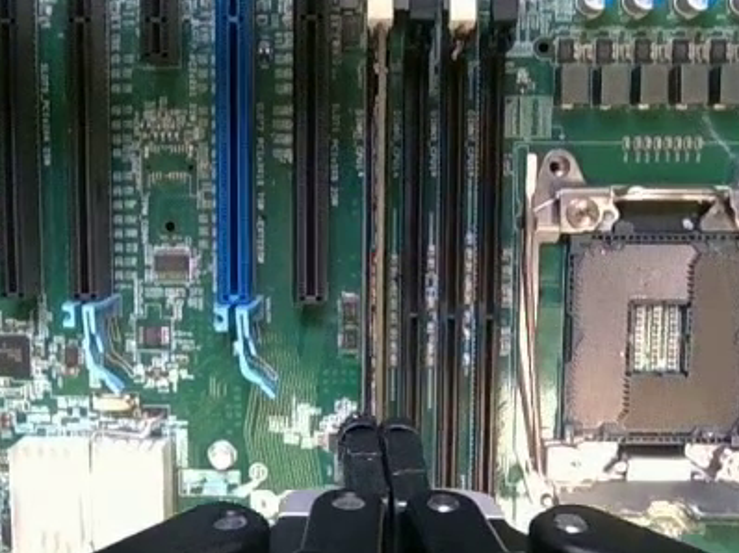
**Question:** how far away is the spot at (541, 6) from the camera in this shot
(A) 8.6 cm
(B) 13.0 cm
(C) 19.6 cm
(D) 5.7 cm
**Answer:** C

**Question:** How far apart are the square chip socket near (658, 334) and the spot at (255, 56) in real space, point to point?
(A) 13.5 cm
(B) 6.9 cm
(C) 26.1 cm
**Answer:** A

**Question:** Along the viewing direction, how far away is the ram near (375, 225)?
(A) 30.2 cm
(B) 20.0 cm
(C) 45.4 cm
**Answer:** B

**Question:** In three-dimensional space, how far apart are the ram near (375, 225) and the big board near (169, 151)?
(A) 3.1 cm
(B) 6.1 cm
**Answer:** B

**Question:** Give me the range from the camera to the spot at (60, 318).
(A) 9.3 cm
(B) 20.4 cm
**Answer:** B

**Question:** is the square chip socket near (658, 334) further away than 32 cm from cam
(A) No
(B) Yes
**Answer:** A

**Question:** So how far away from us is the big board near (169, 151) in this picture?
(A) 10.6 cm
(B) 19.8 cm
**Answer:** B

**Question:** What is the Euclidean distance between the spot at (682, 179) and the spot at (4, 151)?
(A) 40.1 cm
(B) 18.5 cm
(C) 87.2 cm
**Answer:** B

